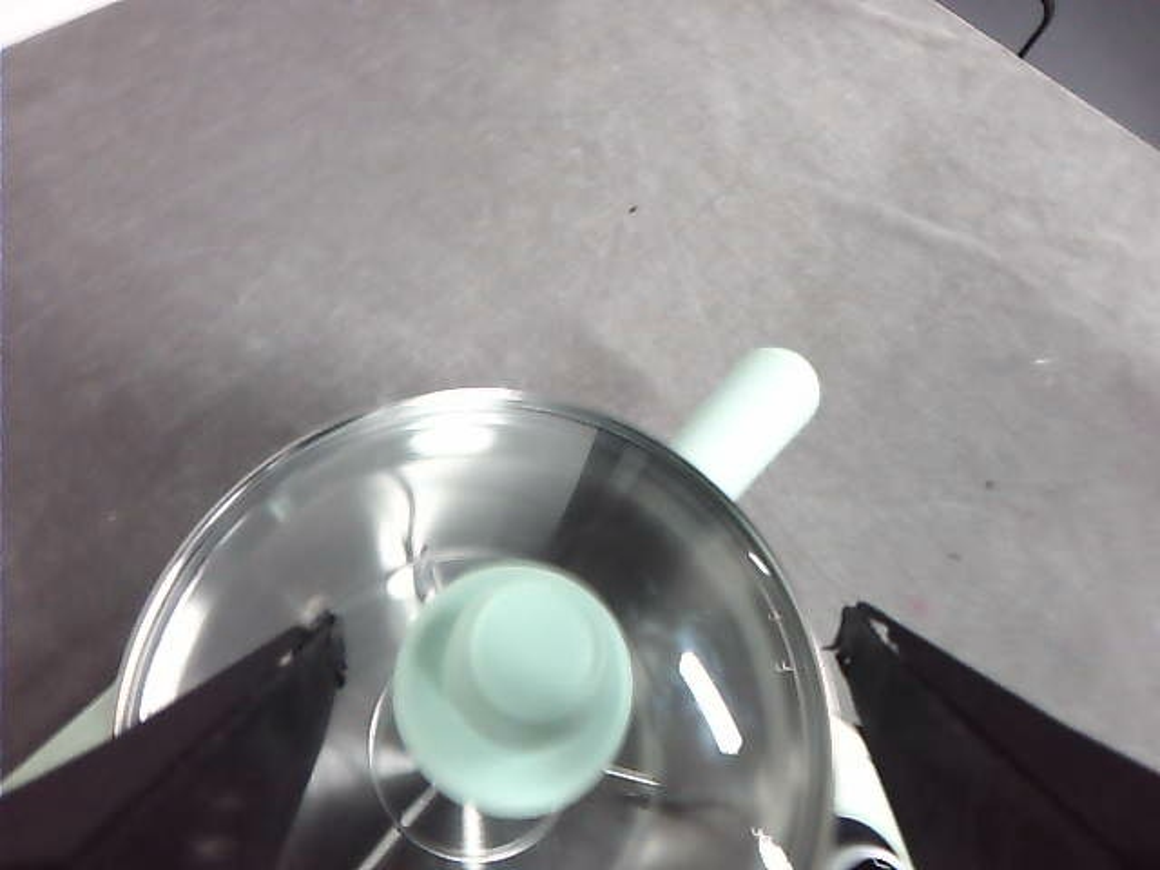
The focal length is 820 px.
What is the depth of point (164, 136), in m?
0.42
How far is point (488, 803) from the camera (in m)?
0.16
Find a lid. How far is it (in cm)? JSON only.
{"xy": [497, 539], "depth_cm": 21.8}
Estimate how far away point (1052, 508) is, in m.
0.43
